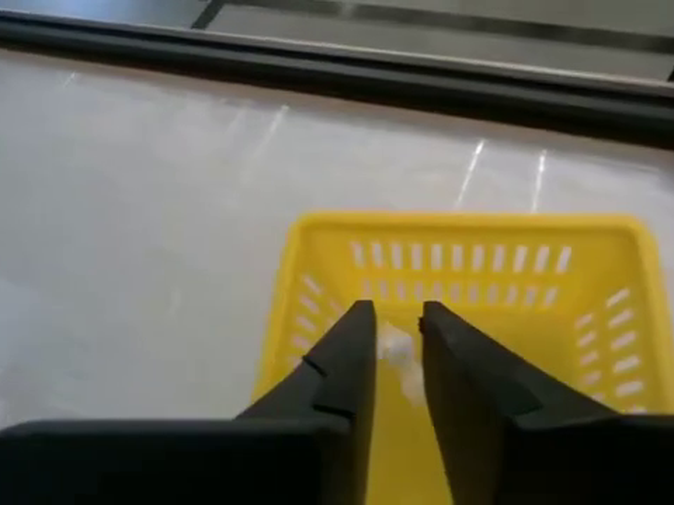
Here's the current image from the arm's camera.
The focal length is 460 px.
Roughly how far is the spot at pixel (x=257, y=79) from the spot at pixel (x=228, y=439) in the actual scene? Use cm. I get 27cm.
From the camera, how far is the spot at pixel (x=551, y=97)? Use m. 0.21m, roughly.
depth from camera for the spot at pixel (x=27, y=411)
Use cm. The camera is 22cm from the spot at pixel (x=27, y=411).
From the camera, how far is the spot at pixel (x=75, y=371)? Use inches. 9in or so.
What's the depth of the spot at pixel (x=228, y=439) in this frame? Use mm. Roughly 35mm from the viewpoint.
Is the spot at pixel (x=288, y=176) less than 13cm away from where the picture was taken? No.
